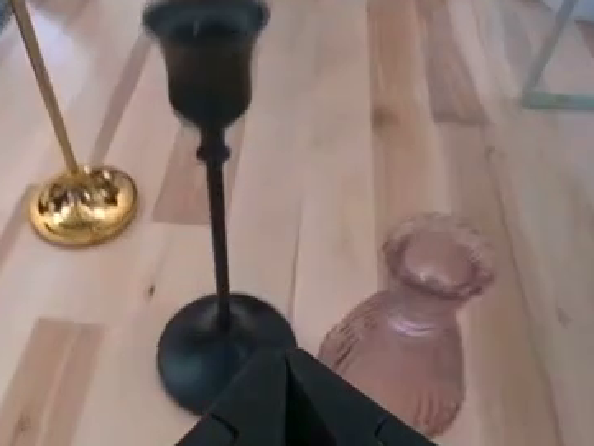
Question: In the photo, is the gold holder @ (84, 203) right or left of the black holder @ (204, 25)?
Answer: left

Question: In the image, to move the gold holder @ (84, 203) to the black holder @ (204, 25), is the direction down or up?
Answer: up

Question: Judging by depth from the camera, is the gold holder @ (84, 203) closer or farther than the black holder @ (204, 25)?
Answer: farther

